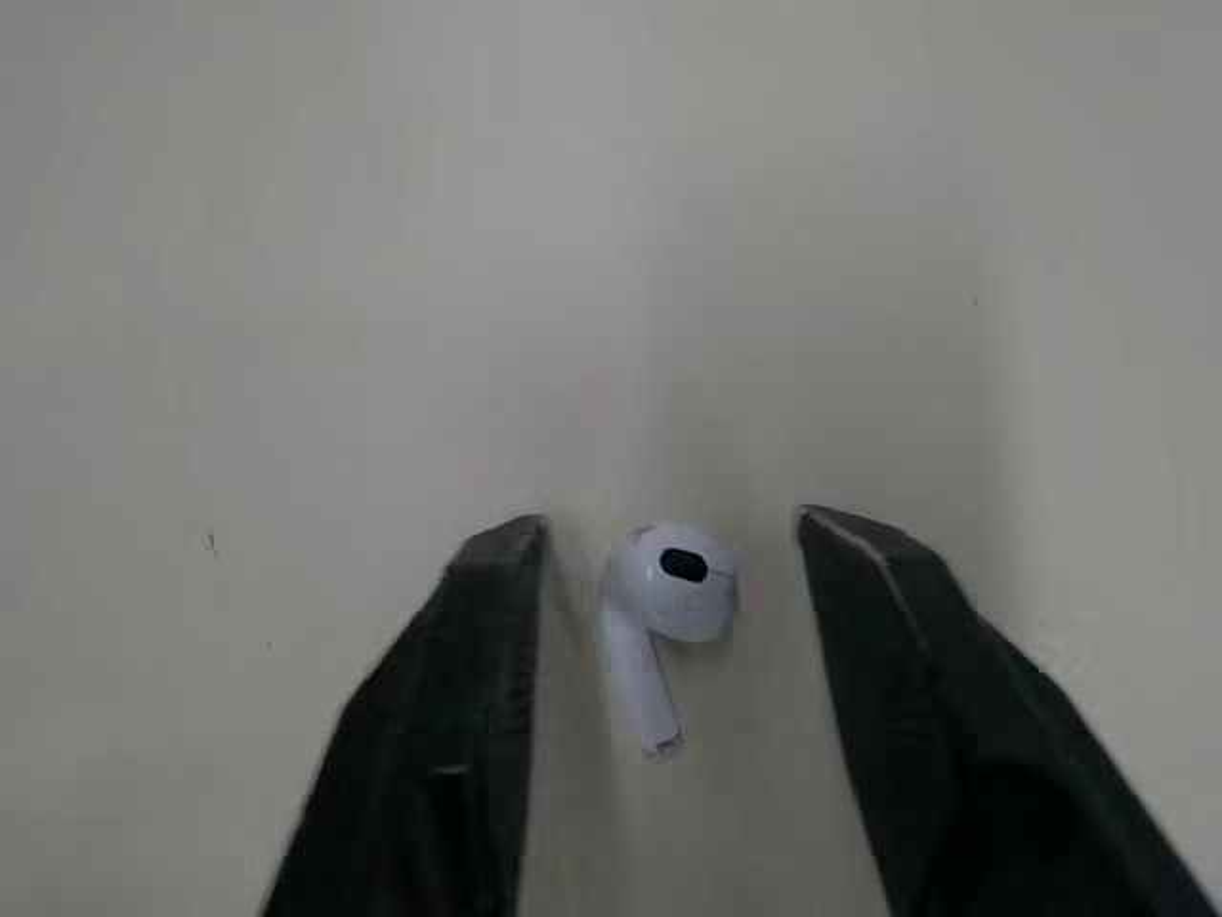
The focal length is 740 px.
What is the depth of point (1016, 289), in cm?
10.2
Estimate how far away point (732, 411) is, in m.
0.100
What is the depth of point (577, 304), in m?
0.101
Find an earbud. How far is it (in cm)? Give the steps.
Position in the image: (673, 581)
Endpoints: (622, 704), (693, 529)
Size in the image = sqrt((693 - 622)**2 + (704 - 529)**2) = 189 px
Physical size ~ 2.5 cm
Depth = focal length * physical size / size in the image = 740 * 2.5 / 189 = 9.8 cm
